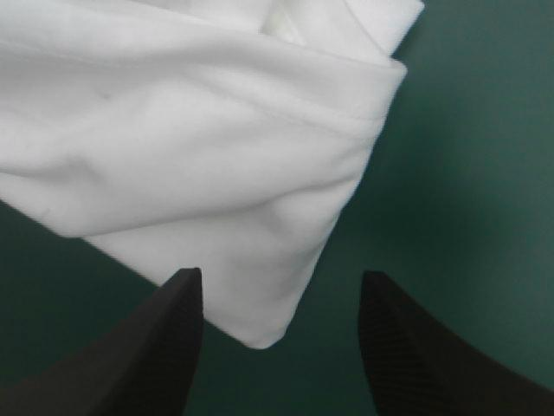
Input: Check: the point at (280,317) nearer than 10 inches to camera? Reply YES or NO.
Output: YES
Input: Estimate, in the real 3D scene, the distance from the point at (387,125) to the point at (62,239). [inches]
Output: My estimate is 7 inches.
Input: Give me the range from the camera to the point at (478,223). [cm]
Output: Roughly 16 centimetres from the viewpoint.
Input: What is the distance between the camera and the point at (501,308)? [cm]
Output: 17 centimetres from the camera.
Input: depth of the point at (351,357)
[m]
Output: It's roughly 0.19 metres from the lens.
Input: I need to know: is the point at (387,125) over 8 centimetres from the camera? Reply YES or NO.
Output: YES
